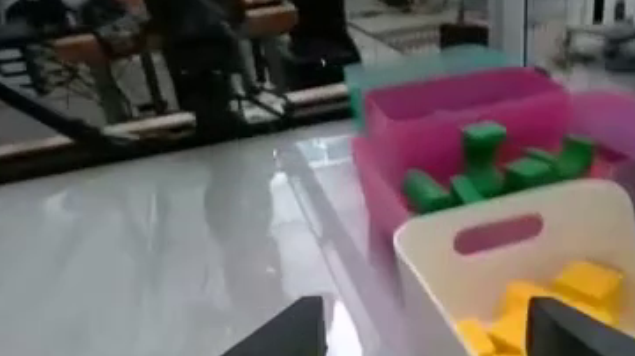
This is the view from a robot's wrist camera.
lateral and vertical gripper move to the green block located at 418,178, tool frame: 4 centimeters right / 8 centimeters down
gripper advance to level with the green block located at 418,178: 39 centimeters
